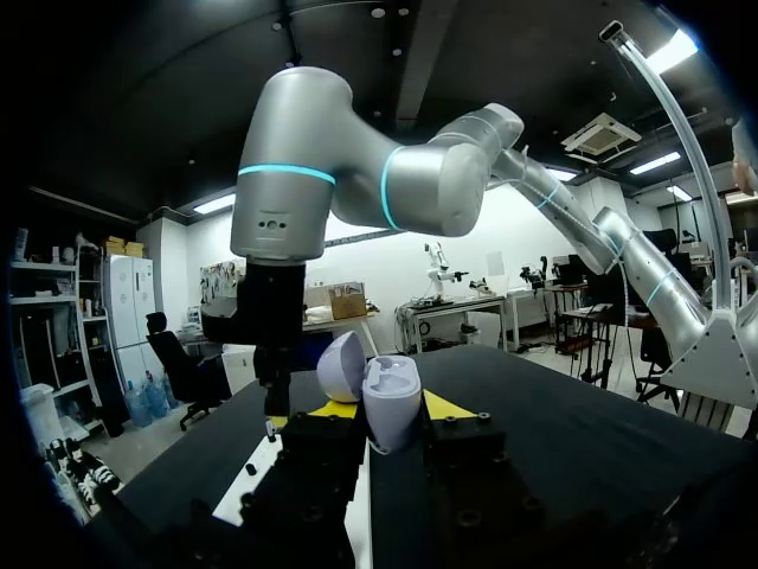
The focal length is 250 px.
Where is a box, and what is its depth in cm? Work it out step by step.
Pixel: (346, 295)
Opposite edges: (330, 303), (364, 297)
Apparent size = sqrt((364 - 330)^2 + (303 - 297)^2) = 35 px
True size ≈ 34.7 cm
Distance = focal length * true size / apparent size = 250 * 34.7 / 35 = 247.9 cm
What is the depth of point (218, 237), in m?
2.95
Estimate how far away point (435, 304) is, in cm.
243.8
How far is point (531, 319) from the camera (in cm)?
333.6
